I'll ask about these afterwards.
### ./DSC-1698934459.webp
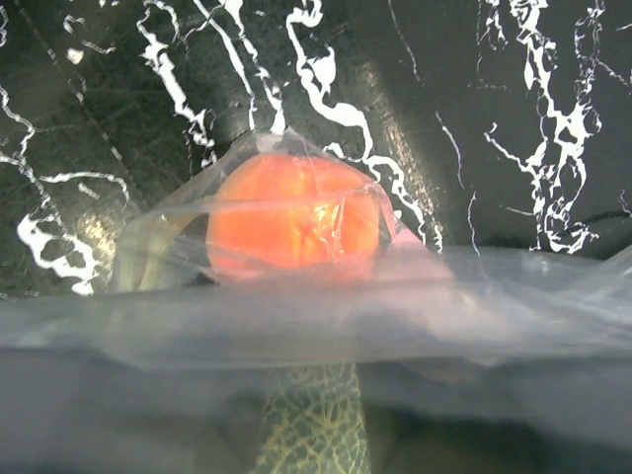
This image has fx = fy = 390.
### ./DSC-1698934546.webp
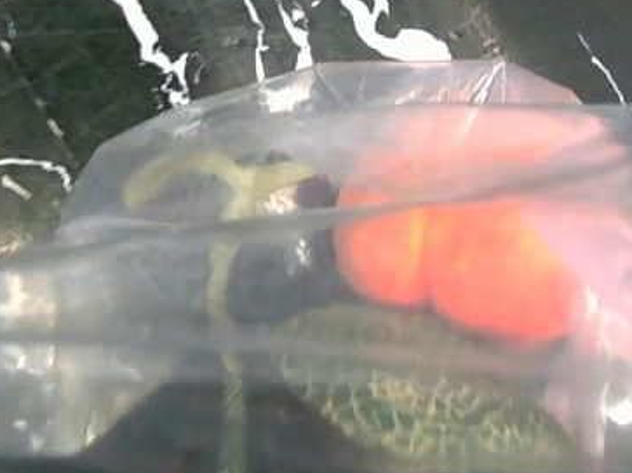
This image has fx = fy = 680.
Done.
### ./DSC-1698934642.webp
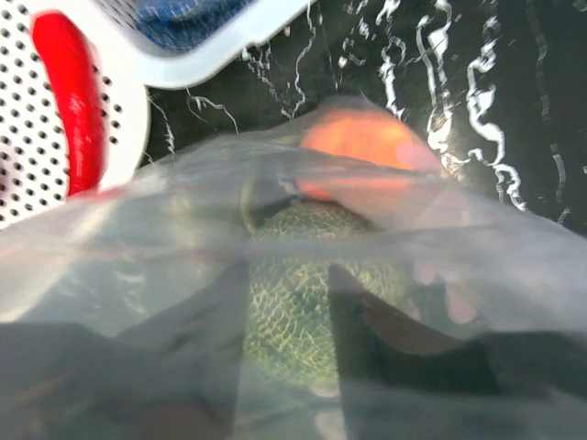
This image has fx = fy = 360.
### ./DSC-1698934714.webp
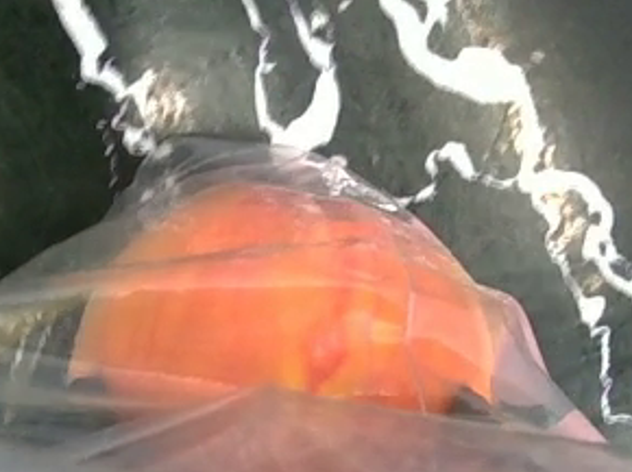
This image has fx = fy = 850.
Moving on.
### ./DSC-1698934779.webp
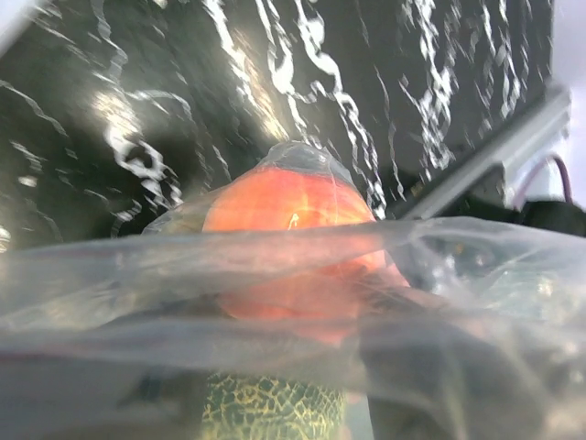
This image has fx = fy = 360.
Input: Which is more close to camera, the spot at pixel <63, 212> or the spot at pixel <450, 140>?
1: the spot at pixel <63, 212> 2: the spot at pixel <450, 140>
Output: 1: the spot at pixel <63, 212>
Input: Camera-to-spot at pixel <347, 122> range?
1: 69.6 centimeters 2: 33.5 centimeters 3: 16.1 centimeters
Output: 2: 33.5 centimeters
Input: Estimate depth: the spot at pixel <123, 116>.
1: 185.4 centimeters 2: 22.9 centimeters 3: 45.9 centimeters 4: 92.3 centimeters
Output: 2: 22.9 centimeters
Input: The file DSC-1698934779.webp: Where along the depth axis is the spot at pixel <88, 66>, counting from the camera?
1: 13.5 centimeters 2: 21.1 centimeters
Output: 2: 21.1 centimeters
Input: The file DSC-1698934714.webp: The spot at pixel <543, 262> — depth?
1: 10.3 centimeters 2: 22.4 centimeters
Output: 2: 22.4 centimeters
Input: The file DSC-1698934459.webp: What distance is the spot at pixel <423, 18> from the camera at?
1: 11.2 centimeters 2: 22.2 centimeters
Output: 2: 22.2 centimeters
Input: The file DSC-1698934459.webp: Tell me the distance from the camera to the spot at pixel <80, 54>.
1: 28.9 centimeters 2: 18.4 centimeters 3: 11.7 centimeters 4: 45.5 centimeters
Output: 2: 18.4 centimeters
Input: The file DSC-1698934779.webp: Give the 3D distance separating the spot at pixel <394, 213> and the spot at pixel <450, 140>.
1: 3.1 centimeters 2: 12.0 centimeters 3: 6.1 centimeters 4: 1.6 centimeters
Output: 2: 12.0 centimeters
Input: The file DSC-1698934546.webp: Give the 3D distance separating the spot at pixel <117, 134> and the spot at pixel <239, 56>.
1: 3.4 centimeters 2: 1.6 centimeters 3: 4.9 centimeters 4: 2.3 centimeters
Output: 3: 4.9 centimeters
